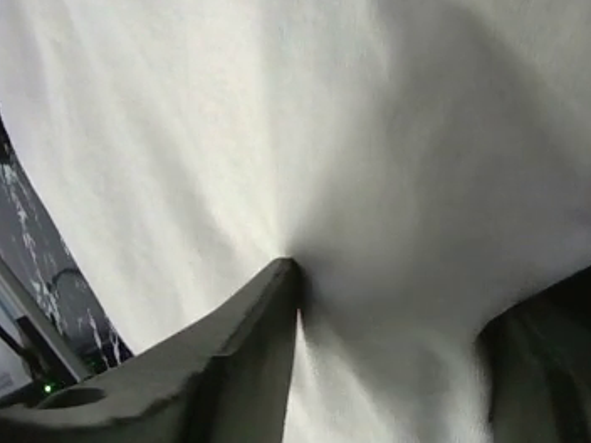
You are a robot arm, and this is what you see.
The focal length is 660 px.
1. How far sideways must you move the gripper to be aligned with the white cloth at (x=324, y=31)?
10 mm left
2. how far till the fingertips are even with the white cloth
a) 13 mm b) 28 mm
a) 13 mm
